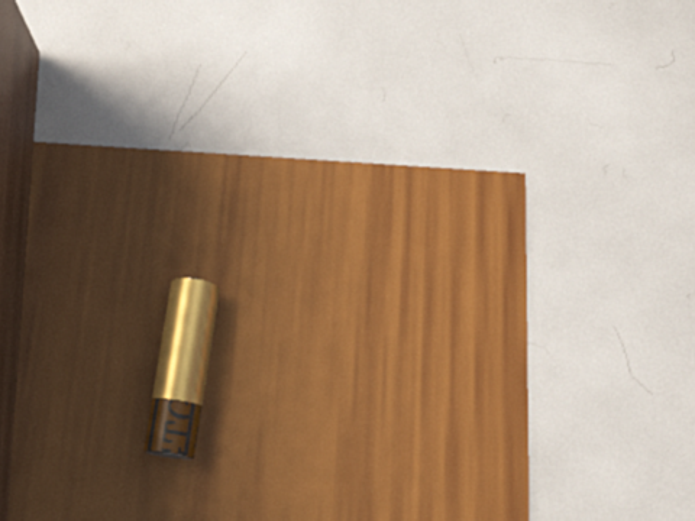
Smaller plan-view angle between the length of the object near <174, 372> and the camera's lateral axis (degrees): 84
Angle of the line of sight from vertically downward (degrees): 18
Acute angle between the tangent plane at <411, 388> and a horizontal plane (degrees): 0
